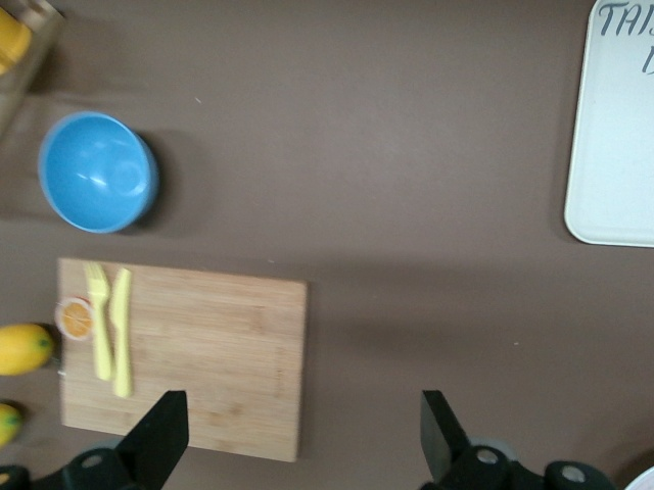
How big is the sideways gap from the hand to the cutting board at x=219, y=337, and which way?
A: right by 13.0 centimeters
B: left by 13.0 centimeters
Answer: B
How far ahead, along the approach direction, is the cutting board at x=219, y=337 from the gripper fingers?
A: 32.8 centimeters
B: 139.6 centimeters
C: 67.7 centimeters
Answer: A
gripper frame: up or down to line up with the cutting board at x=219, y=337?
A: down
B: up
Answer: A
